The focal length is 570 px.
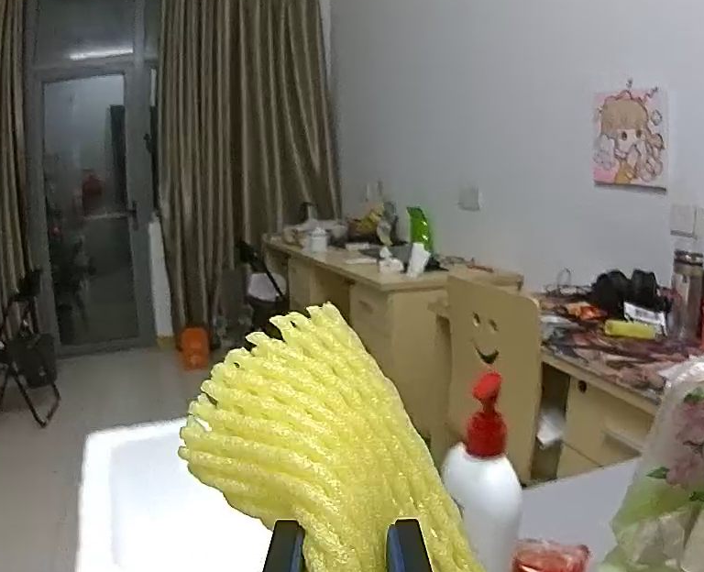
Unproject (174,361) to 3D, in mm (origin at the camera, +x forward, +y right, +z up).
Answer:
(3411, -1116, -453)

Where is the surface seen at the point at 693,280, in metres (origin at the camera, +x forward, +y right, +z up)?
(1.153, 0.795, 0.047)

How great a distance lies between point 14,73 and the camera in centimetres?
299.5

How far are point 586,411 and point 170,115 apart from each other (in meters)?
3.223

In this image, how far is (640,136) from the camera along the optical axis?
1.458 m

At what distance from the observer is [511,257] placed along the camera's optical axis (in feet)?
6.912

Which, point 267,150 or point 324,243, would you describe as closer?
point 324,243

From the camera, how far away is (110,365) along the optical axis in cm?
337.1

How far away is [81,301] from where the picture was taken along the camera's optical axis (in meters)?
3.549

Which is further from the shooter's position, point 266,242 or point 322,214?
point 322,214

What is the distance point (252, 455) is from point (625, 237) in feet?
5.512

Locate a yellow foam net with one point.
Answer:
(332, 487)

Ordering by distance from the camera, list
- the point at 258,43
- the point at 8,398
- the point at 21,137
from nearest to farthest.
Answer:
1. the point at 8,398
2. the point at 21,137
3. the point at 258,43

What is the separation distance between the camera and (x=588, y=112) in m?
1.656

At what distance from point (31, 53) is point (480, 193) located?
9.971 ft

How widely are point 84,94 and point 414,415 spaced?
10.009 feet

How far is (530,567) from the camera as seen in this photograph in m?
0.399

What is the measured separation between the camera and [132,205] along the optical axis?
359.0cm
